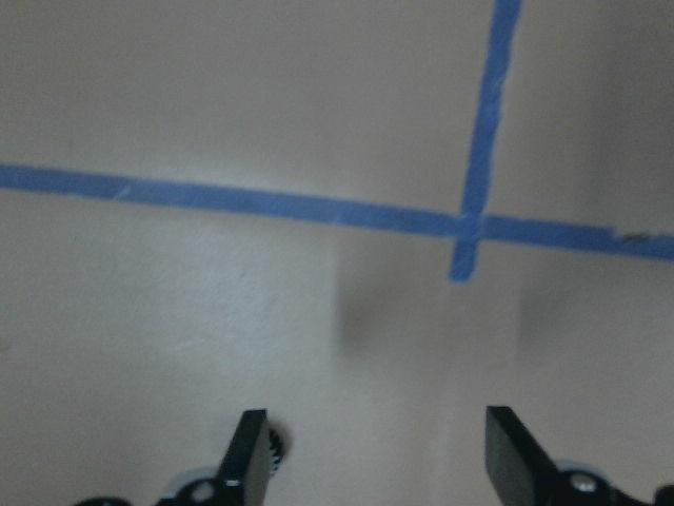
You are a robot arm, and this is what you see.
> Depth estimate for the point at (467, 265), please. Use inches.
About 8.2 in.
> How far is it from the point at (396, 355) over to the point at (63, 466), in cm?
About 16.9 cm.
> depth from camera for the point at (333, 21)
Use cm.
About 20.0 cm.
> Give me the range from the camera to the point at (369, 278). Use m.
About 0.212 m.
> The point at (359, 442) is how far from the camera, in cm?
About 22.2 cm.
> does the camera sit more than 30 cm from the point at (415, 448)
No.
